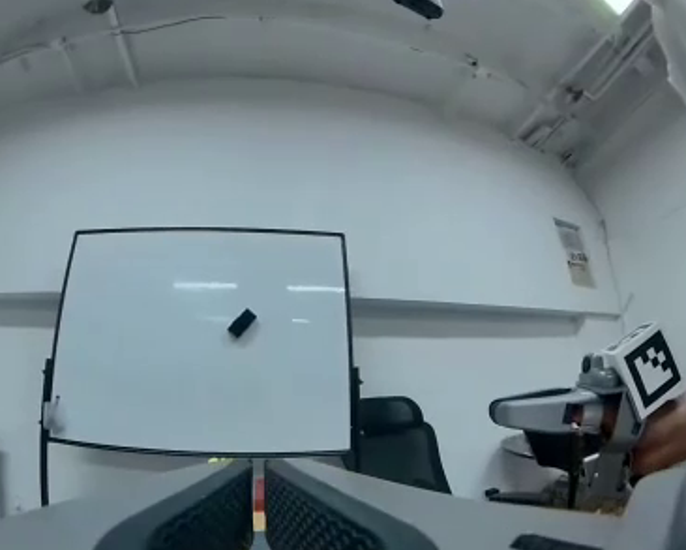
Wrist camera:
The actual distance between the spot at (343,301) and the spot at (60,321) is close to 118.6 cm.
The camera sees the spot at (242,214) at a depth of 138.5 cm.
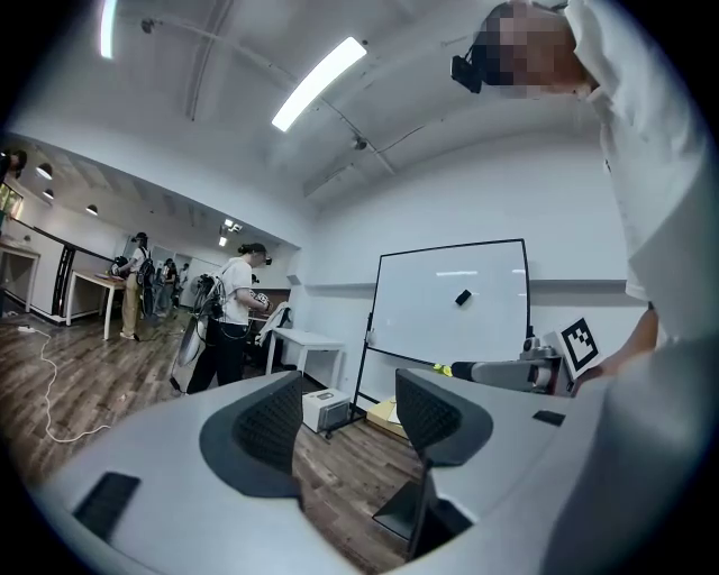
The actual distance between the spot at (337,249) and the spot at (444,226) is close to 154.7 cm.
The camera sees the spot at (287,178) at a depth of 273.9 cm.
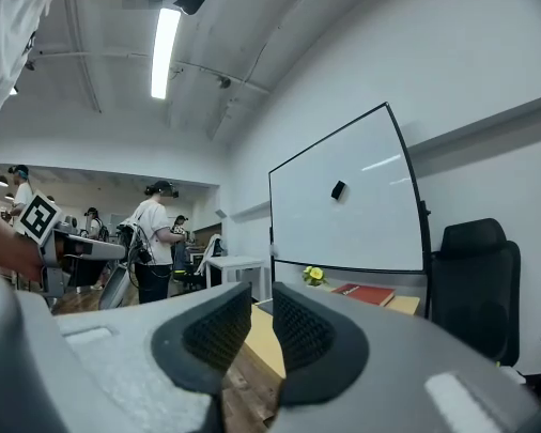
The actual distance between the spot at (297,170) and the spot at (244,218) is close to 176.9 cm.
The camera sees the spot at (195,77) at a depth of 178.1 cm.
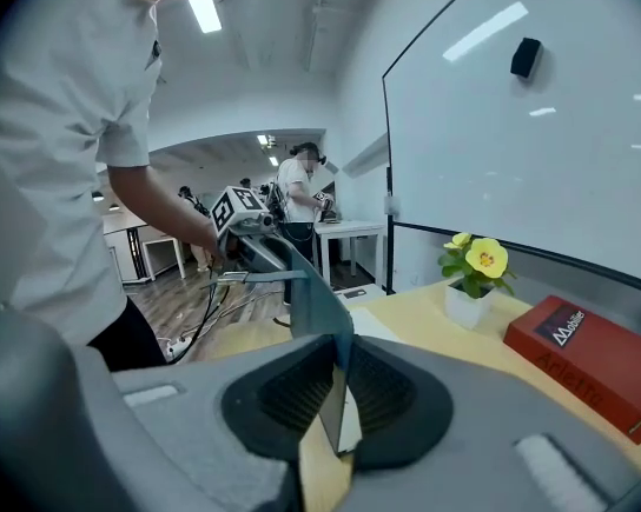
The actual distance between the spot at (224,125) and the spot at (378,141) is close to 235.8 cm.
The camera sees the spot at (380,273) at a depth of 162.8 cm.
